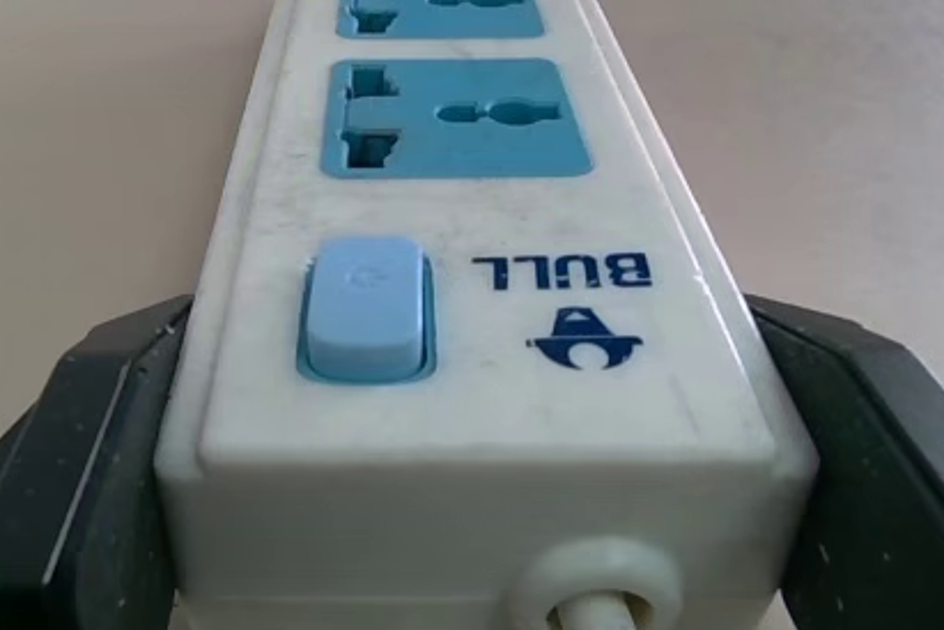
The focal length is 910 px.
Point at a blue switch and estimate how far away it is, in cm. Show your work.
Location: (366, 332)
Edges: (306, 310), (426, 310)
Apparent size = 426 - 306 = 120 px
Physical size ~ 1.1 cm
Distance = focal length * physical size / apparent size = 910 * 1.1 / 120 = 8.3 cm
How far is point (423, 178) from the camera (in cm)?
10.8
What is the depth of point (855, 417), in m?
0.072
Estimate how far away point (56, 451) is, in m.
0.069
